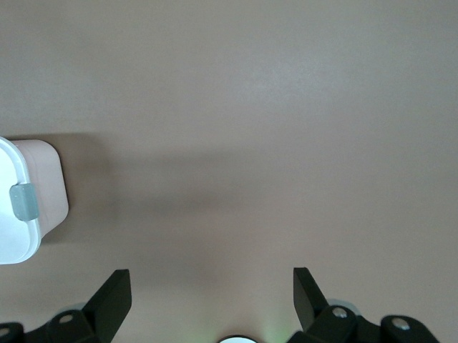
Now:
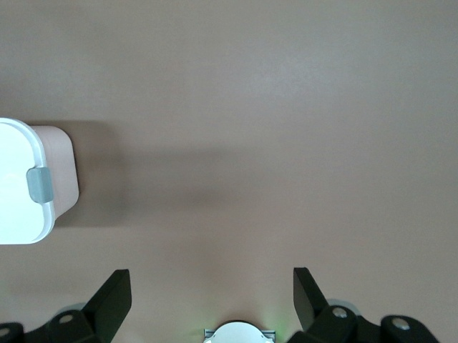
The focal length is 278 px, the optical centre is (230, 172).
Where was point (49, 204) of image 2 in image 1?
[34, 221]
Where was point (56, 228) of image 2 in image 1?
[43, 245]
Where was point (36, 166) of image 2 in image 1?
[19, 182]
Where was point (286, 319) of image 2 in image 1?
[287, 330]
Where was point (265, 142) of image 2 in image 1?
[258, 150]
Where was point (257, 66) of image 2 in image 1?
[248, 73]
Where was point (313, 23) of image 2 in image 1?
[303, 27]
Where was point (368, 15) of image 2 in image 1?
[360, 17]
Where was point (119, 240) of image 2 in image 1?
[112, 255]
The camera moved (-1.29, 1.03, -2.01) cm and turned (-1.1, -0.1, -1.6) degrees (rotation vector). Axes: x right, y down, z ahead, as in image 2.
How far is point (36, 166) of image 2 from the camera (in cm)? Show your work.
Same point in image 1: (19, 182)
Lens distortion: small
Corrected for the turn = (19, 182) rotated by (1.1, 0.1, 1.6) degrees = (20, 171)
Disparity in x = 20 - 36 = -16 px
Pixels from centre = 20 - 230 = -210 px
Depth = (focal length * move right - pixels from centre * move ahead) / disparity = (278 * (-1.29) - (-210) * (-2.01)) / (-16) = (-358.62 - 422.1) / (-16) = -780.72 / (-16) = 48.8 cm
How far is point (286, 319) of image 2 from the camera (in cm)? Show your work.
Same point in image 1: (287, 330)
Lens distortion: small
Corrected for the turn = (287, 330) rotated by (1.1, 0.1, 1.6) degrees = (283, 325)
Disparity in y = 325 - 319 = 6 px, too small to triangulate
Depth by eye: about 71.0 cm
